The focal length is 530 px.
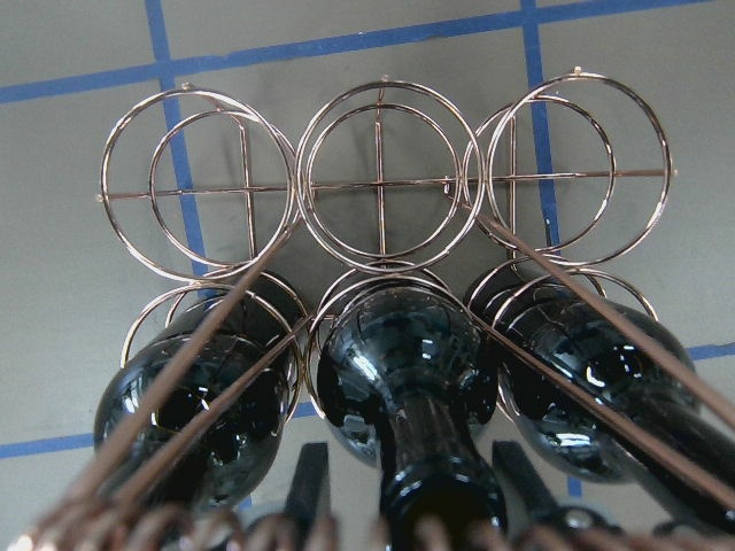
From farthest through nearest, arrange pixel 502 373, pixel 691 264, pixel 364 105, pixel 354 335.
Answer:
pixel 691 264 > pixel 364 105 > pixel 502 373 > pixel 354 335

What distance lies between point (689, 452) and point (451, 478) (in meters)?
0.08

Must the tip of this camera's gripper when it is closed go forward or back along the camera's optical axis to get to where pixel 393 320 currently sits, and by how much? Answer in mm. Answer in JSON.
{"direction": "forward", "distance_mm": 36}

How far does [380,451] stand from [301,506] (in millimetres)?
31

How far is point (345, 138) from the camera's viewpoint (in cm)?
34.2

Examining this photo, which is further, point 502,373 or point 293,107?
point 293,107

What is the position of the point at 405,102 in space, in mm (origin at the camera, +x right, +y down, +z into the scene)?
(23, -112, 339)

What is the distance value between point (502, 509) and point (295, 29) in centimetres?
31.0

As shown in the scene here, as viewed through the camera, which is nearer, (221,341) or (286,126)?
(221,341)

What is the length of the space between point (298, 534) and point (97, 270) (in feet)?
0.99

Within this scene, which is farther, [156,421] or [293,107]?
[293,107]

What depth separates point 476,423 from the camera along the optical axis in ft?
0.67

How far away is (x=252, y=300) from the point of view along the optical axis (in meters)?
0.26

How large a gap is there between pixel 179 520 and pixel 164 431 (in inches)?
1.74

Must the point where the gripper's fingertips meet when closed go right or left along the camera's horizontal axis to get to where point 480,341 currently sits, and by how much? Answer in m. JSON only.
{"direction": "right", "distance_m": 0.031}

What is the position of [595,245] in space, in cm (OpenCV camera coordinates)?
(15.3, -2.2, 36.0)

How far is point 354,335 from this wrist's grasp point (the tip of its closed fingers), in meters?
0.06

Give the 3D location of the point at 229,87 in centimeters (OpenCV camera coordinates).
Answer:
(-8.9, -12.1, 33.9)

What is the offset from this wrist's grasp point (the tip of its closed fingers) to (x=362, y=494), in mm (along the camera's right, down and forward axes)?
(-17, 97, 221)

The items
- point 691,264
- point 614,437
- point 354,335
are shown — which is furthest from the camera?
point 691,264

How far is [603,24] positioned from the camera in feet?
1.10

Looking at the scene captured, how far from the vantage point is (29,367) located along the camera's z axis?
0.36 metres

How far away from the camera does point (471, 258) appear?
1.160 feet

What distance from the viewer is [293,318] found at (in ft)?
1.01

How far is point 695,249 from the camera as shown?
0.36m

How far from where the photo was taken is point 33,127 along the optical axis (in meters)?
0.34

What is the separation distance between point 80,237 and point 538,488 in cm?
33.0
